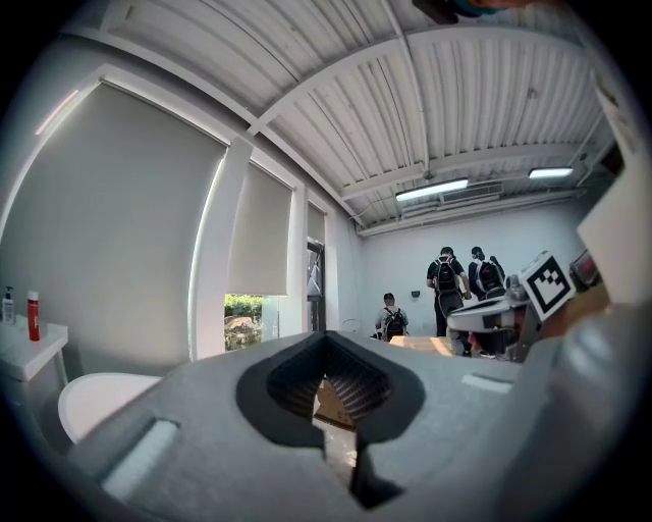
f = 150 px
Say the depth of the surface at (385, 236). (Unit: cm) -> ~360.5cm
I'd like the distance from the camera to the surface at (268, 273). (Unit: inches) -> ~60.7in
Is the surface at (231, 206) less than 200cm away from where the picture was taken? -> yes
